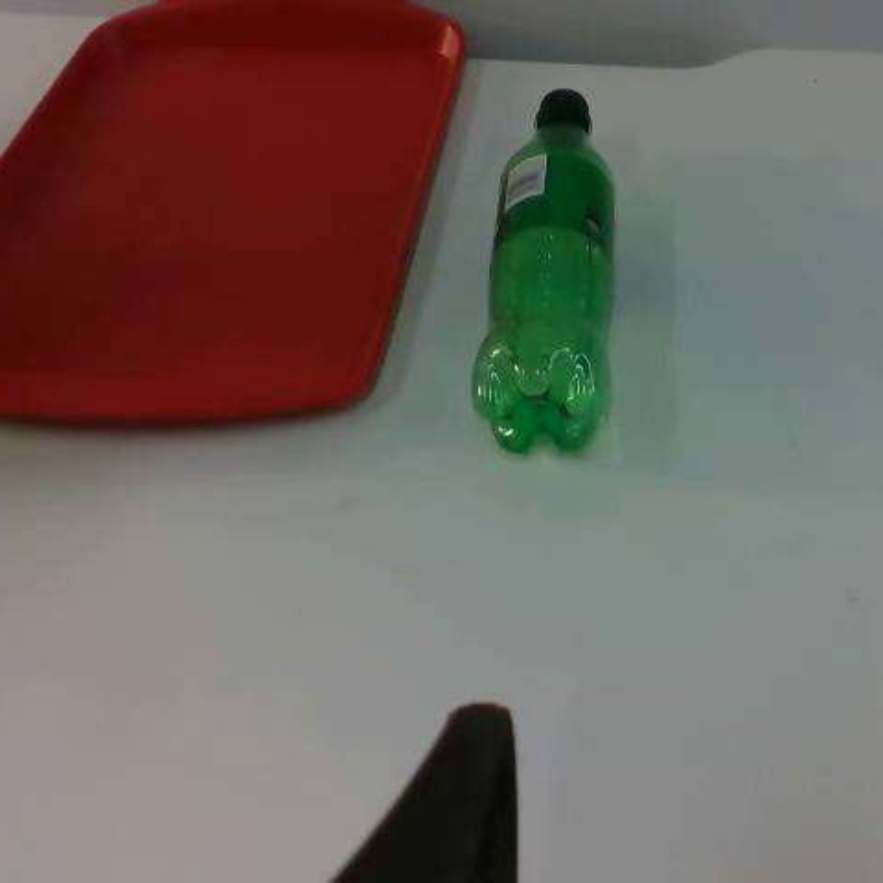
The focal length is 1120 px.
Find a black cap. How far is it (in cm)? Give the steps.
Location: (563, 105)
Edges: (539, 107), (588, 112)
Size in the image = √((588 − 539)² + (112 − 107)²) = 49 px
True size ≈ 2.7 cm
Distance = focal length × true size ÷ size in the image = 1120 × 2.7 ÷ 49 = 61.7 cm
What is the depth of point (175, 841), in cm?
40.4
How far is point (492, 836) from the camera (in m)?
0.086
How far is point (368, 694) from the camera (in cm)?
43.7
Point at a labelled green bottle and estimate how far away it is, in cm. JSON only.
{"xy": [539, 378], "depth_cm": 47.9}
